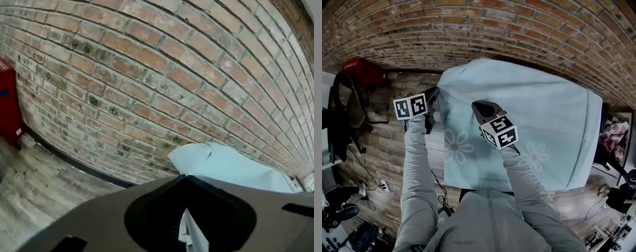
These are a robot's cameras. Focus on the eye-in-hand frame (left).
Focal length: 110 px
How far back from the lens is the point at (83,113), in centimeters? 46.1 centimeters.
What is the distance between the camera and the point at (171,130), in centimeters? 44.5 centimeters.
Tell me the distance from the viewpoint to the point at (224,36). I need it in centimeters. 22.6 centimeters.
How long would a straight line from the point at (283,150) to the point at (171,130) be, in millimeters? 828 millimeters.
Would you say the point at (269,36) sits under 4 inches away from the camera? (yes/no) No.
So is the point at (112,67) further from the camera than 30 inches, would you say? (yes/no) No.
